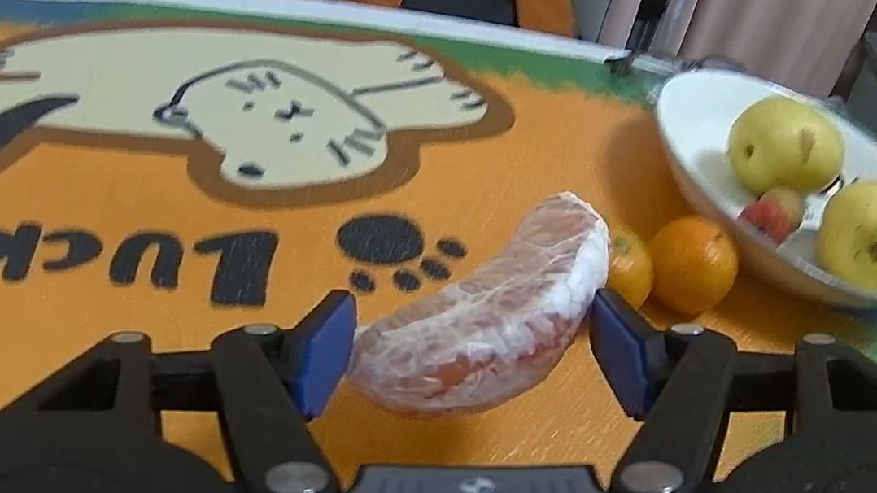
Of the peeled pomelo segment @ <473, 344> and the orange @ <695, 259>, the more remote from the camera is the orange.
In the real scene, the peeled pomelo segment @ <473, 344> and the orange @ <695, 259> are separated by 14 cm, point to point.
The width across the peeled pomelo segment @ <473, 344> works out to 3 cm.
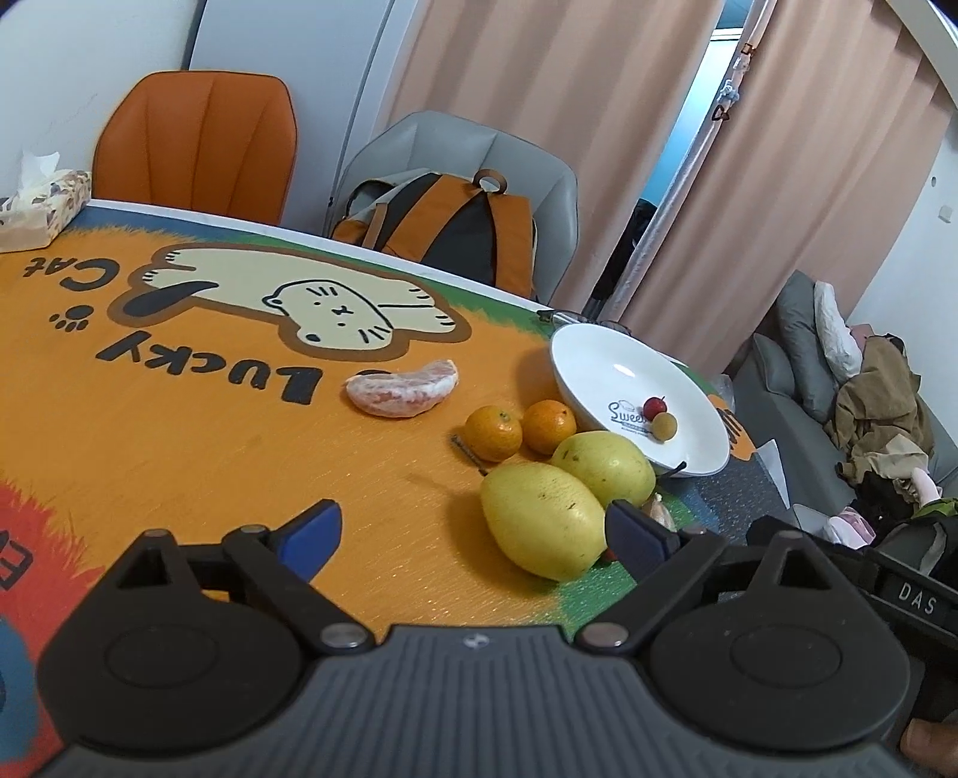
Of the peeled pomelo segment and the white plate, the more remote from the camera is the white plate.
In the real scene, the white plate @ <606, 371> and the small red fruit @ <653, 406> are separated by 6 cm, point to point.
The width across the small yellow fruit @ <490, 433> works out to 4 cm.
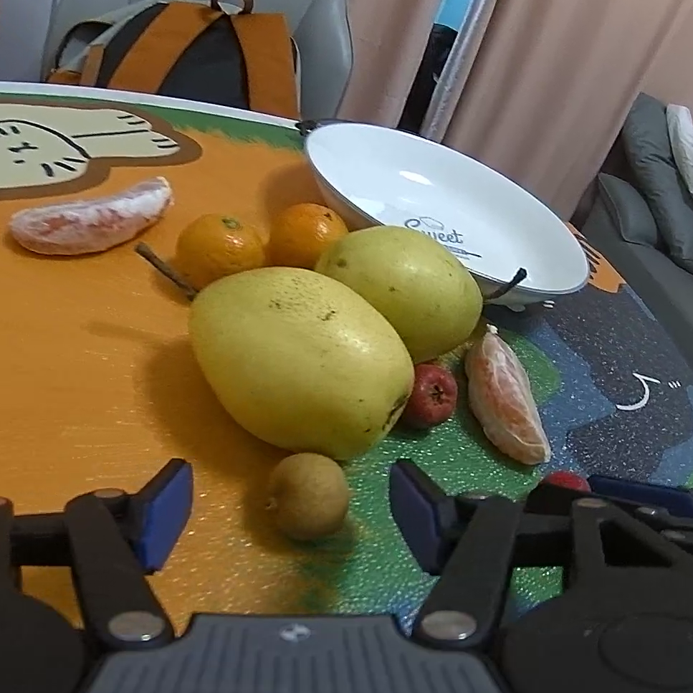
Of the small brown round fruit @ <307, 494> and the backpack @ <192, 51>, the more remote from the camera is the backpack.
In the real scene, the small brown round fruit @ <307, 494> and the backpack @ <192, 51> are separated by 66 cm, point to point.
